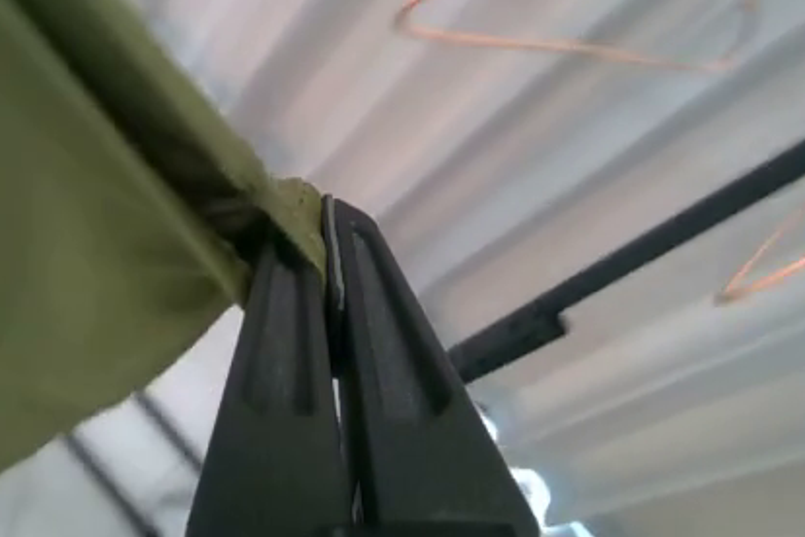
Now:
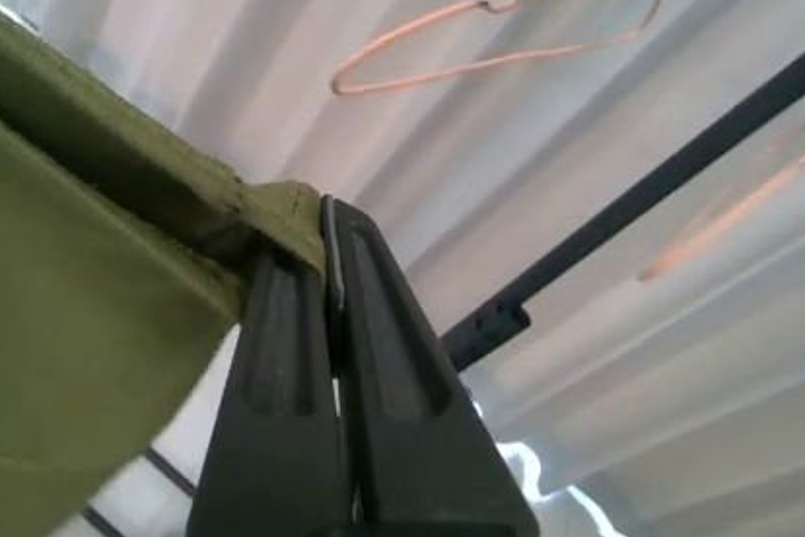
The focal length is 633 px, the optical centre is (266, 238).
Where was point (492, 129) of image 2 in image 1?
[552, 143]
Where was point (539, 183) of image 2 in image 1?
[592, 206]
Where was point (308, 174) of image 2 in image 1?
[355, 166]
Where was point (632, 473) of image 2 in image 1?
[645, 519]
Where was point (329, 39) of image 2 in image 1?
[397, 32]
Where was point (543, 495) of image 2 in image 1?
[548, 525]
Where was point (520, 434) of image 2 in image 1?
[534, 462]
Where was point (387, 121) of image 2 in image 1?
[444, 122]
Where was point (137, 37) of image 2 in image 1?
[204, 8]
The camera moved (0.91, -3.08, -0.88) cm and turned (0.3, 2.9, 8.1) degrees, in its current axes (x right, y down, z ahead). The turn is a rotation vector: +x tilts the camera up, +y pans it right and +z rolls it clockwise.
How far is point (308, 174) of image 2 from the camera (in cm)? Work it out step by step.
Match in image 1: (355, 166)
Lens distortion: small
Corrected for the turn = (355, 166) rotated by (-0.3, -2.9, -8.1) degrees = (312, 160)
Parallax in y = 160 - 174 = -14 px
Pixels from centre = 160 - 238 = -78 px
Depth = (focal length · move down - pixels from centre · move ahead) / parallax = (633 · (-3.08) - (-78) · (-0.88)) / (-14) = (-1949.64 - 68.64) / (-14) = -2018.28 / (-14) = 144.2 cm
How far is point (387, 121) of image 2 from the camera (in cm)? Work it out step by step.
Match in image 1: (444, 122)
Lens distortion: small
Corrected for the turn = (444, 122) rotated by (-0.3, -2.9, -8.1) degrees = (392, 105)
Parallax in y = 105 - 121 = -16 px
Pixels from centre = 105 - 238 = -133 px
Depth = (focal length · move down - pixels from centre · move ahead) / parallax = (633 · (-3.08) - (-133) · (-0.88)) / (-16) = (-1949.64 - 117.04) / (-16) = -2066.68 / (-16) = 129.2 cm
